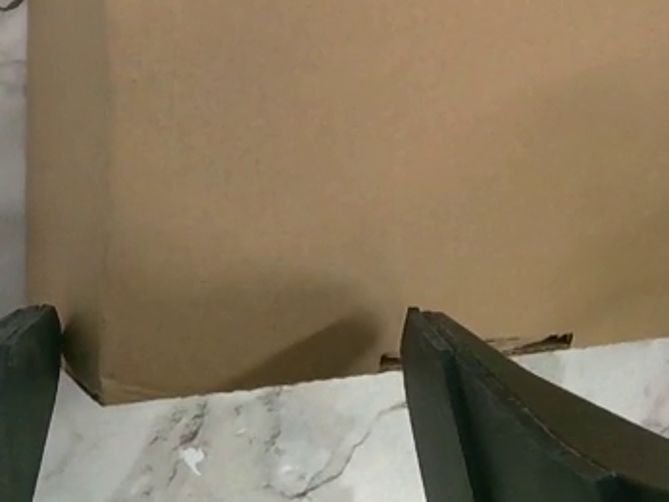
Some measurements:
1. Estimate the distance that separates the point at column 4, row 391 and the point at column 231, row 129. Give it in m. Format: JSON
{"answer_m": 0.060}
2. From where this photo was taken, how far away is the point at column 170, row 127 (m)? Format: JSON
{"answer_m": 0.133}
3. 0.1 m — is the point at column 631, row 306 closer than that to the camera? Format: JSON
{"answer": false}
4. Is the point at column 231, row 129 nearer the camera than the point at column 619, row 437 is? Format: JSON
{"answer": false}
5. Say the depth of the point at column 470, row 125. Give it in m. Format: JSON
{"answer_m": 0.169}
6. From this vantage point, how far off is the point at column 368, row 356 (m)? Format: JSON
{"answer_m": 0.161}
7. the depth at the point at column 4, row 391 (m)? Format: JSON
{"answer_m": 0.115}
